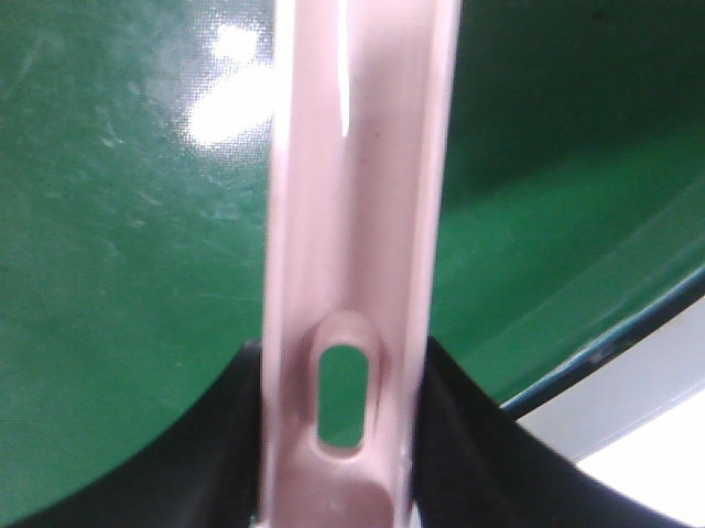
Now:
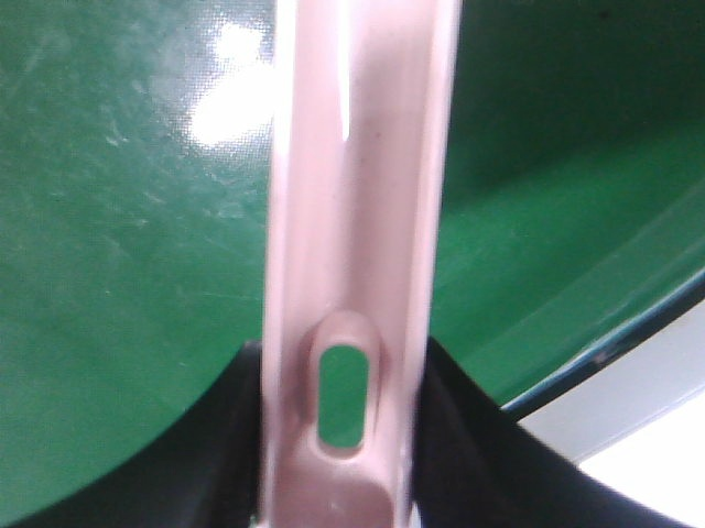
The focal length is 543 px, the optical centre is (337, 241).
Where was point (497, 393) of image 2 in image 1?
[495, 392]
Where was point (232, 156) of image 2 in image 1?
[229, 158]
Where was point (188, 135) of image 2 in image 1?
[184, 137]
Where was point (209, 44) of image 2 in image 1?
[205, 45]
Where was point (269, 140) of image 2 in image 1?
[265, 141]
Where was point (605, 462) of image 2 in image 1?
[602, 461]
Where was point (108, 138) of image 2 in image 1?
[104, 139]
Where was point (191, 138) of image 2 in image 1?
[186, 139]
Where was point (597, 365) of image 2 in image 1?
[593, 365]
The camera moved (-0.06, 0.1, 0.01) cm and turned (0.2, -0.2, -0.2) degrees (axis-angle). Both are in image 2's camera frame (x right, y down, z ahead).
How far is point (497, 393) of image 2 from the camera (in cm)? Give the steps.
In image 1: (495, 392)
Lens distortion: small
Corrected for the turn = (495, 392) rotated by (-0.2, 0.2, 0.2) degrees = (497, 395)
Disparity in y = 395 - 393 = 2 px, too small to triangulate
Estimated depth ≈ 23.0 cm
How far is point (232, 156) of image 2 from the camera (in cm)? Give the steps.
In image 1: (229, 158)
Lens distortion: small
Corrected for the turn = (229, 158) rotated by (-0.2, 0.2, 0.2) degrees = (231, 160)
Disparity in y = 160 - 156 = 4 px, too small to triangulate
Estimated depth ≈ 19.1 cm
